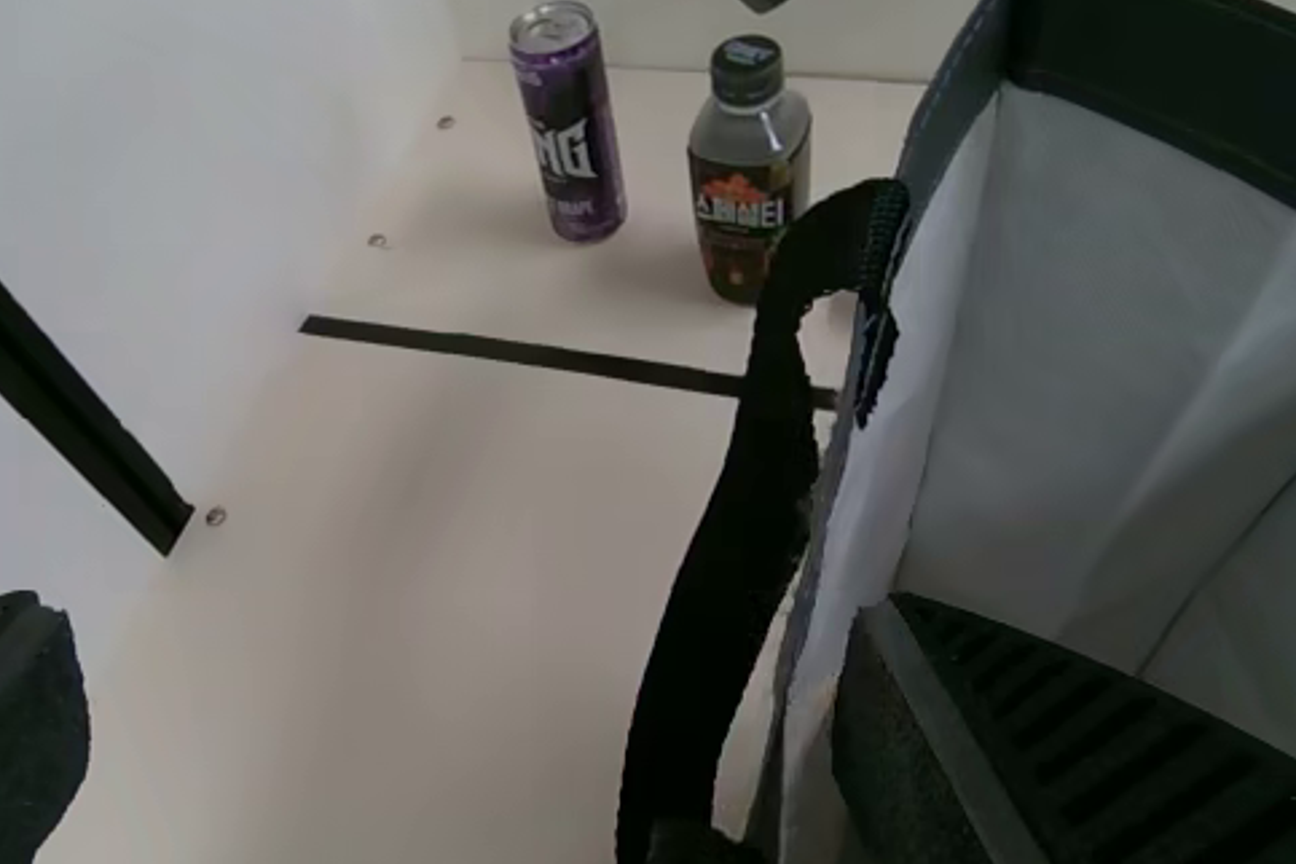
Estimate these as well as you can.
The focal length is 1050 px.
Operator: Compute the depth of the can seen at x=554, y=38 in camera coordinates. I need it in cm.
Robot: 63.2
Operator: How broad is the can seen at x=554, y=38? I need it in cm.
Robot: 5.2
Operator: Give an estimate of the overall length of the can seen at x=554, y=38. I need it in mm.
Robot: 157
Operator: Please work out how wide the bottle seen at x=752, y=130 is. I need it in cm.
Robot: 6.6
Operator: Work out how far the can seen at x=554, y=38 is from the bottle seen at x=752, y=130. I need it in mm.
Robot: 141
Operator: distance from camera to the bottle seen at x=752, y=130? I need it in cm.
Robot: 58.4
